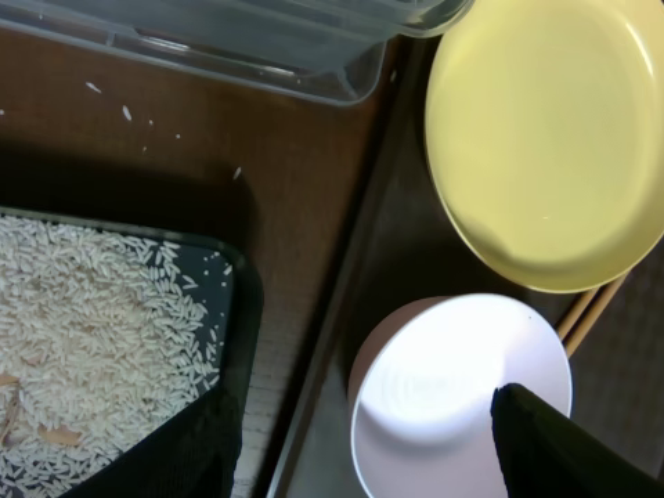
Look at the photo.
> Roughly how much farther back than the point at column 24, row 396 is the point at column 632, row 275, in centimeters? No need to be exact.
9 cm
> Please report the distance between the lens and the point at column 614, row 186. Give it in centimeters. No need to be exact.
27 cm
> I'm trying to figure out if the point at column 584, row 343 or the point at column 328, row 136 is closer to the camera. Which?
the point at column 328, row 136
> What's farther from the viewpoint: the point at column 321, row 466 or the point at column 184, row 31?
the point at column 321, row 466
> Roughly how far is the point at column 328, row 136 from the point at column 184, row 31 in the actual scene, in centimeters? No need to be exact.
8 cm
